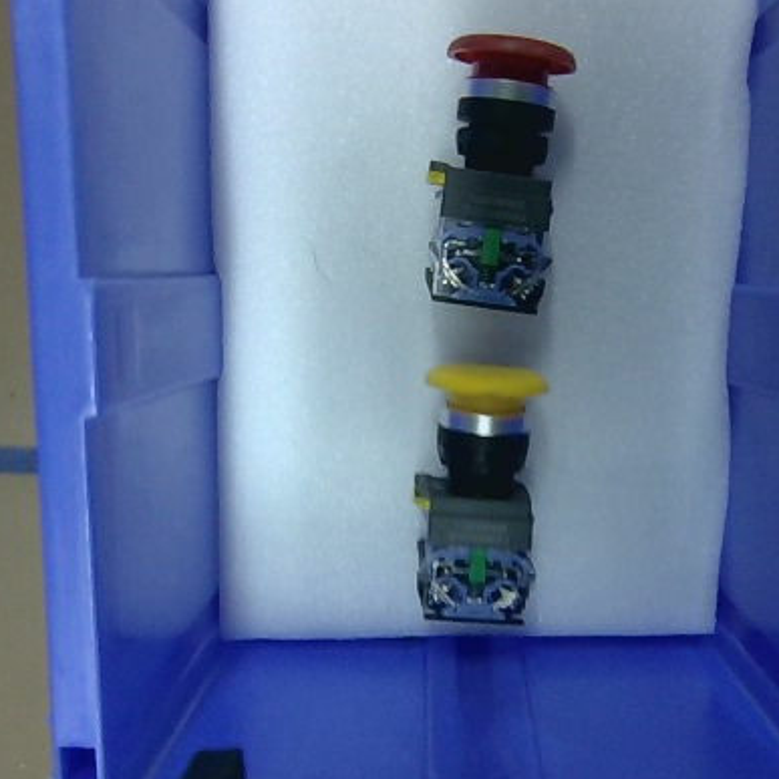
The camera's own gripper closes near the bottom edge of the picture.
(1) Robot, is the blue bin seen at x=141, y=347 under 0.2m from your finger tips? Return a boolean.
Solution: True
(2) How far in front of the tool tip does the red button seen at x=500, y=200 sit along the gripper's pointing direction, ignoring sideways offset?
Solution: 0.123m.
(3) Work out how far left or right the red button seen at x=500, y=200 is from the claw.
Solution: Left: 0.004m.
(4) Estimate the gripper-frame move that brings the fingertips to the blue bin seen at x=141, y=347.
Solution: Left: 0.094m; up: 0.070m; forward: 0.079m.
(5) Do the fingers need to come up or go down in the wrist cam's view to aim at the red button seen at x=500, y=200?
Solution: Up.
